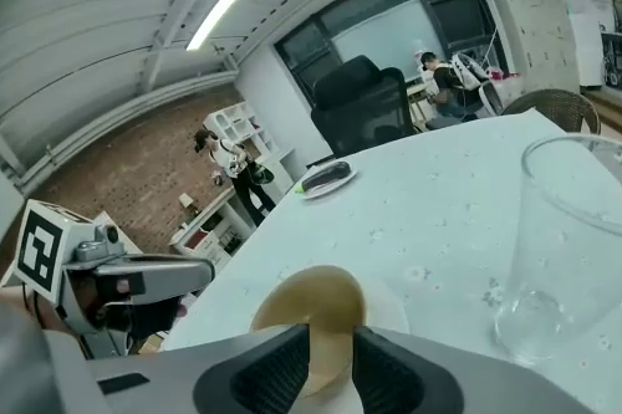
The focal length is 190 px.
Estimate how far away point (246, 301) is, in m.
0.290
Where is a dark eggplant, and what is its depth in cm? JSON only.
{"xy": [336, 172], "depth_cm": 45.9}
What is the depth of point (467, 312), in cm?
13.2
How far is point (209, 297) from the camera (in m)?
0.361
